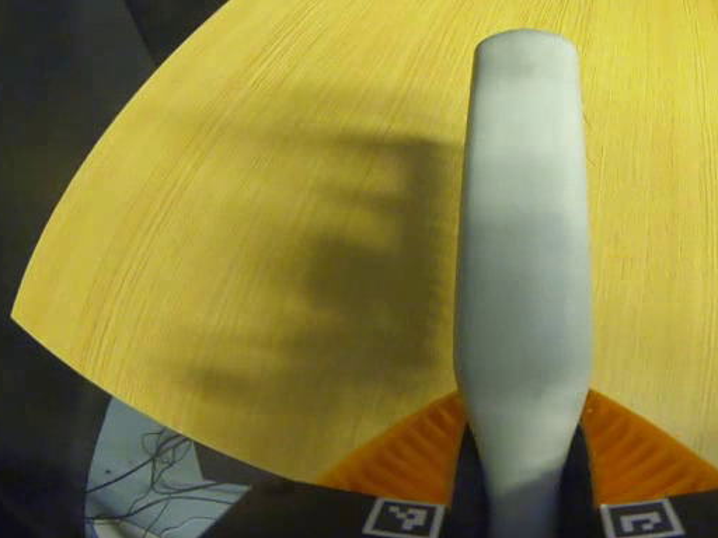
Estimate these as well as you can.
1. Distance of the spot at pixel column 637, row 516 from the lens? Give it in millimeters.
66 millimeters
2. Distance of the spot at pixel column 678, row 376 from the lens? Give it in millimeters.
209 millimeters
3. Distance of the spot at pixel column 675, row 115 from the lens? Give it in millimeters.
270 millimeters
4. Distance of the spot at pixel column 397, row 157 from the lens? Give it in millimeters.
269 millimeters
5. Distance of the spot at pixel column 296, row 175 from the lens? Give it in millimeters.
268 millimeters
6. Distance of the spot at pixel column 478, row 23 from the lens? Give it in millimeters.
313 millimeters
